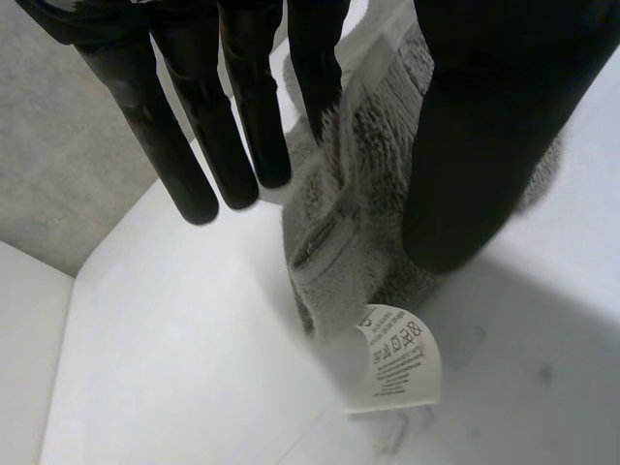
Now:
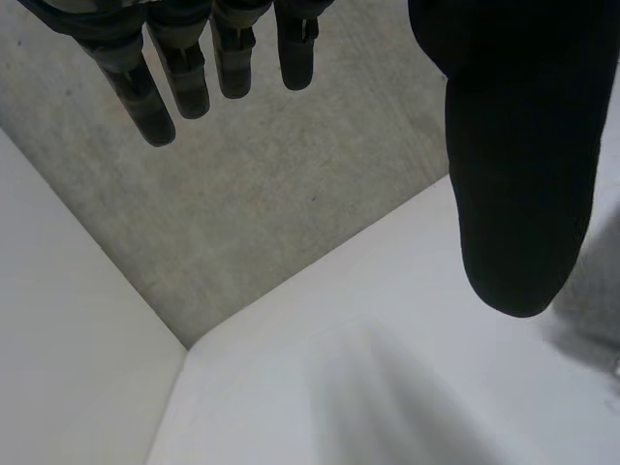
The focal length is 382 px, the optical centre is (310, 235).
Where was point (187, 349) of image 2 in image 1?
[73, 277]
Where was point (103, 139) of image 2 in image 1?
out of view
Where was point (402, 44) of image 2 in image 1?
out of view
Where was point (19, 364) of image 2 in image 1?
out of view
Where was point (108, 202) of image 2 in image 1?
out of view
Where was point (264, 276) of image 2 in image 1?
[139, 170]
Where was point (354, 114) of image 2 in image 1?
out of view
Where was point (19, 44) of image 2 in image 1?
out of view
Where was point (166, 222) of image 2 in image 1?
out of view
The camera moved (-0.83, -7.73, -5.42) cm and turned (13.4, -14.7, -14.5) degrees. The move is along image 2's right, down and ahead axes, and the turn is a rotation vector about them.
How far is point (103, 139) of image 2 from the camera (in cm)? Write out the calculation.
In image 1: out of view, so can't triangulate
Depth ~ 62.9 cm
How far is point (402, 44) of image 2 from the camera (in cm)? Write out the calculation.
In image 1: out of view, so can't triangulate
Depth ~ 64.9 cm
